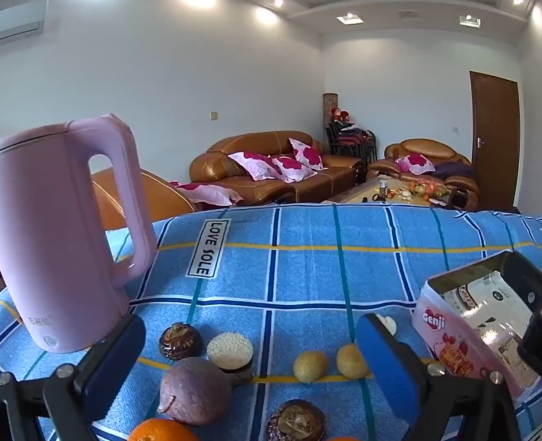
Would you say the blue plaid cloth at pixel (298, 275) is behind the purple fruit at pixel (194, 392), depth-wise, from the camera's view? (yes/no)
Yes
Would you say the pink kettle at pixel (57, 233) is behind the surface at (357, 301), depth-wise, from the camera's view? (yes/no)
No
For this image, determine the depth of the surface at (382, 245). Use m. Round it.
Maybe 0.30 m.
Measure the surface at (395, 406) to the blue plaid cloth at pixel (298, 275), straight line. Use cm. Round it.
Just about 21 cm.
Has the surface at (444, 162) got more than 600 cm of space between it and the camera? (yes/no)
No
